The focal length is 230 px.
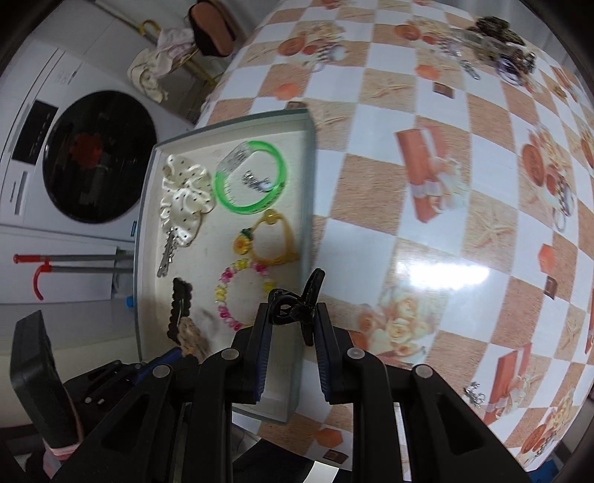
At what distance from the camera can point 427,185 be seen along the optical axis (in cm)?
17.2

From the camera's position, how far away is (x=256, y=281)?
21.3 centimetres

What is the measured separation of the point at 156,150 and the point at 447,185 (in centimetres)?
33.6

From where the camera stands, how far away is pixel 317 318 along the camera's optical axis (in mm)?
107

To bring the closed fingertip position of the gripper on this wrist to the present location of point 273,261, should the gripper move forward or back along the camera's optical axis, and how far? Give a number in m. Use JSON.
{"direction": "forward", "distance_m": 0.078}

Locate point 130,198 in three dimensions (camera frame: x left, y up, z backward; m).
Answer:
(0.625, 0.216, -0.712)

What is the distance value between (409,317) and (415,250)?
5.7 centimetres

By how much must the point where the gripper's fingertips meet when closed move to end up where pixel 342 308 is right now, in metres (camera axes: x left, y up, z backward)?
(-0.044, -0.011, -0.063)

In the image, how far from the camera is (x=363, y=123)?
0.633ft

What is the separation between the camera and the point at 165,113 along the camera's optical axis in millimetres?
713

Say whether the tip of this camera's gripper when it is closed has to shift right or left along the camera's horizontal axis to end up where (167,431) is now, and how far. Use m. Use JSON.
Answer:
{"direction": "left", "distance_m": 0.036}

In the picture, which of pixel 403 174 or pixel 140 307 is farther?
pixel 140 307

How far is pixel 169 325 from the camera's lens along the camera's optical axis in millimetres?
243

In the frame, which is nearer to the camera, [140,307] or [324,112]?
[324,112]

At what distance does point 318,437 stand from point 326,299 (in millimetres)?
157

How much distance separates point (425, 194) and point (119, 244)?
0.99m

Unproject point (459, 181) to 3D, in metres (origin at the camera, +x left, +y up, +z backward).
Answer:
(-0.155, 0.066, -0.161)

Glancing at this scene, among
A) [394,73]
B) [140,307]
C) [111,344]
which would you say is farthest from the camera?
[111,344]

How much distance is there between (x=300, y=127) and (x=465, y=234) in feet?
0.61

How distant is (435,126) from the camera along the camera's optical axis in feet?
0.55

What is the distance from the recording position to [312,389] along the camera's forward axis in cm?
19.5

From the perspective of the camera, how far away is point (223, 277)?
0.22 metres

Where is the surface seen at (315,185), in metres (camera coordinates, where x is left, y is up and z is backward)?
(-0.022, 0.062, -0.203)

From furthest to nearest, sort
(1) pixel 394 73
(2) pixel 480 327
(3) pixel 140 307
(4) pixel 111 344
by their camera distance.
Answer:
(4) pixel 111 344 > (3) pixel 140 307 > (1) pixel 394 73 > (2) pixel 480 327

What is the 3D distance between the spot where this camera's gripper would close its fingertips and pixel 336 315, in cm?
7.7

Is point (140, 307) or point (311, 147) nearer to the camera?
point (311, 147)

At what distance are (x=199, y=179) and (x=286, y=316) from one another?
17.3 centimetres
